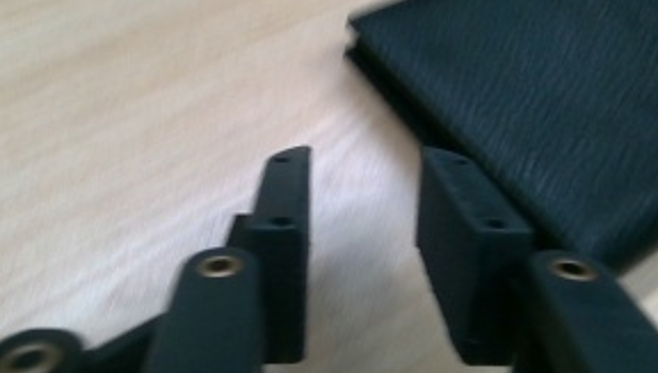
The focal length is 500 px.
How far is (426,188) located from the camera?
0.095 meters

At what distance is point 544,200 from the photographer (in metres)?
0.113

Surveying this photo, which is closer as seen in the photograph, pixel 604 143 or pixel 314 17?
pixel 604 143

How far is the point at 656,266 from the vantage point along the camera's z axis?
0.122 m

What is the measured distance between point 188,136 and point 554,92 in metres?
0.099

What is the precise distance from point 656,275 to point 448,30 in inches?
3.17

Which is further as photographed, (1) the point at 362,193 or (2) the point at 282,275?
(1) the point at 362,193

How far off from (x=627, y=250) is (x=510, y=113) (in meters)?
0.040

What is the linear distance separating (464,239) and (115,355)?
0.168 feet

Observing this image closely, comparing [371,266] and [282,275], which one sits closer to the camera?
[282,275]

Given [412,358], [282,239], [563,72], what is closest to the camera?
[282,239]

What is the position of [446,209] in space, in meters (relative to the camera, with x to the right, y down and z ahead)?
(0.020, 0.004, 0.084)

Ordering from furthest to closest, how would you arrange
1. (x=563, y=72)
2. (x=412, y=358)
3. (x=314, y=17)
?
(x=314, y=17), (x=563, y=72), (x=412, y=358)

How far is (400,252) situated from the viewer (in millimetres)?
123

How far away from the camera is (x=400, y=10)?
0.465ft

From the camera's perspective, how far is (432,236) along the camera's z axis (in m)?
0.090

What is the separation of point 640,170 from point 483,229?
0.225ft

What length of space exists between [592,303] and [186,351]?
0.049 meters

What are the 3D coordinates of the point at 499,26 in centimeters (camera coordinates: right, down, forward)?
(4.8, -4.5, 13.9)

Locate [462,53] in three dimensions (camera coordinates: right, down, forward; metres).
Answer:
(0.036, -0.036, 0.134)

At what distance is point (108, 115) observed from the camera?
0.463ft

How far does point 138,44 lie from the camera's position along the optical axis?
155 millimetres

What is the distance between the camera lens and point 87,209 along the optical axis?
12.7 centimetres
